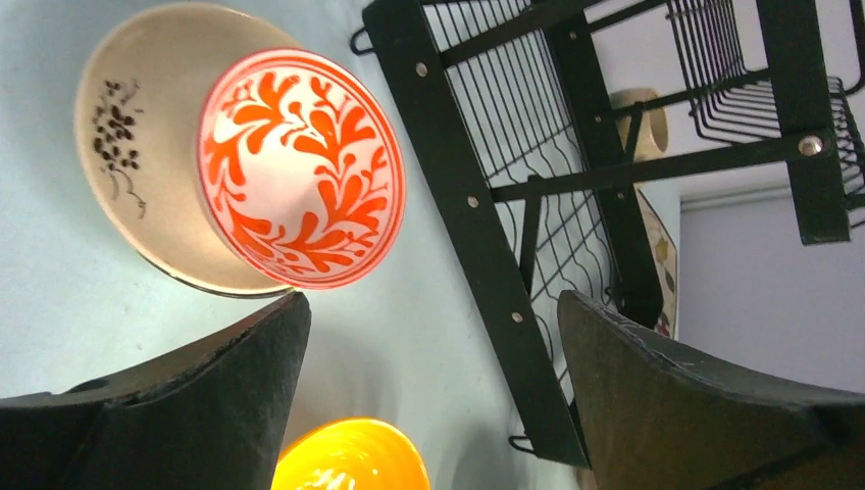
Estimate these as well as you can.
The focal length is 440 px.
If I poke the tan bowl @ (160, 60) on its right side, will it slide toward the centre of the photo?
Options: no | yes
no
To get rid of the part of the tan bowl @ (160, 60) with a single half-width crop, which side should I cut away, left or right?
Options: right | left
left
